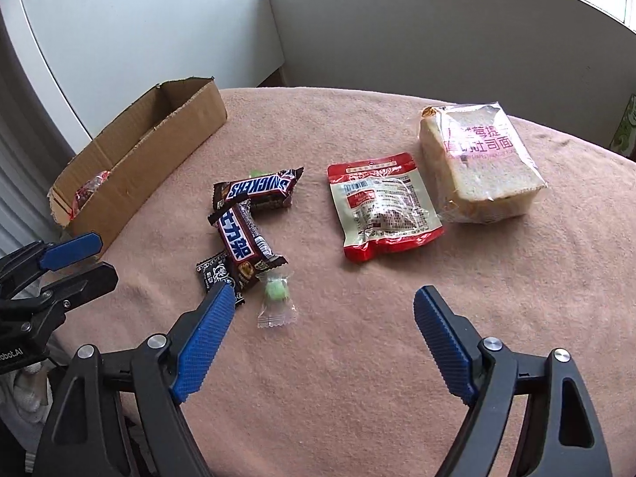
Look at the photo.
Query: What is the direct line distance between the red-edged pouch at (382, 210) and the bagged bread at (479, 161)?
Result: 8.8 centimeters
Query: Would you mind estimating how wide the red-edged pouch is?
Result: 7.5 centimeters
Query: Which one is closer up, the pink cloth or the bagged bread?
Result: The pink cloth
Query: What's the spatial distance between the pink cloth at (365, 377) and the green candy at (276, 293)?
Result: 7.8 centimeters
